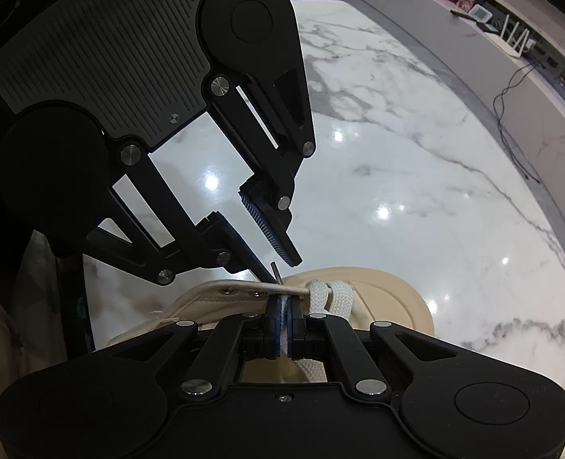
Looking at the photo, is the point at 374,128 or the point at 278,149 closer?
the point at 278,149

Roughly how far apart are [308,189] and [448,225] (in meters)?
0.162

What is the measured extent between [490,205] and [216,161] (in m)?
0.341

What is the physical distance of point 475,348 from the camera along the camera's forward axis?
0.231 m

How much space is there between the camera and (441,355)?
0.227 feet

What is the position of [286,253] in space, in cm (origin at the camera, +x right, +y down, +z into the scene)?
(0.2, 1.3, 15.8)

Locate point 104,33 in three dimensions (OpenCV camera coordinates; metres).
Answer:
(-0.054, -0.059, 0.063)

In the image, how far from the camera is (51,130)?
67mm

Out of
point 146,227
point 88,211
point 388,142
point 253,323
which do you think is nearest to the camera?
point 88,211

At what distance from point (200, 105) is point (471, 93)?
5.307ft

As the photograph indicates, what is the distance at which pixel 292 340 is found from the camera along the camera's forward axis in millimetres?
101

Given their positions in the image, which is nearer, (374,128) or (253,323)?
(253,323)

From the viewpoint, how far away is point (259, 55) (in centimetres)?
9.9

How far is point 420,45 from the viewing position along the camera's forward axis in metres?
1.368

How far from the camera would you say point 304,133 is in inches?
4.97

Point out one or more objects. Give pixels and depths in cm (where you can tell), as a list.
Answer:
- worktop (426, 142): 35.2 cm
- aglet (276, 273)

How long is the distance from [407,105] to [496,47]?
46.84 inches

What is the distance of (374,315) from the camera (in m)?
0.180
